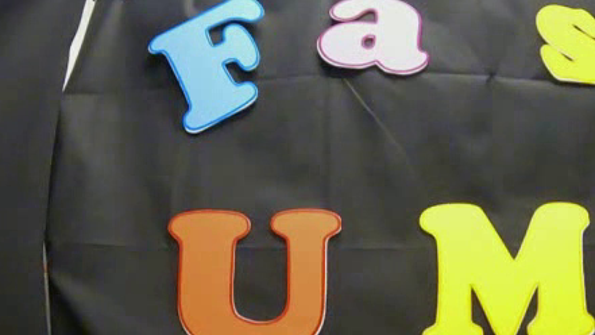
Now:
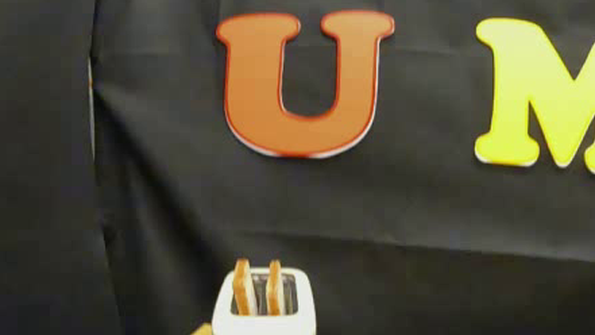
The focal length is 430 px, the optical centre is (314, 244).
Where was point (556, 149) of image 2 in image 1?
[499, 329]
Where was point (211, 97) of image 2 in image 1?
[165, 297]
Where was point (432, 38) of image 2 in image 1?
[378, 232]
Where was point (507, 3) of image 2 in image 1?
[449, 183]
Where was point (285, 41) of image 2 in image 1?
[235, 241]
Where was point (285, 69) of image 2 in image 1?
[236, 271]
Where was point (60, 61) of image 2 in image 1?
[17, 240]
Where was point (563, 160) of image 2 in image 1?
out of view
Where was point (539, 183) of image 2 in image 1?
out of view
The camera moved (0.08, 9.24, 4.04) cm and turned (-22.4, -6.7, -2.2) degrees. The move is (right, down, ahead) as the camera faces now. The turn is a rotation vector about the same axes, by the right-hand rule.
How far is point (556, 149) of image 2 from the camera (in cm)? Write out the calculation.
Same point in image 1: (499, 329)
Lens distortion: too large to triangulate
Depth ~ 62.4 cm
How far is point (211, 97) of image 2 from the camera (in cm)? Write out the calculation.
Same point in image 1: (165, 297)
Lens distortion: too large to triangulate
Depth ~ 70.7 cm
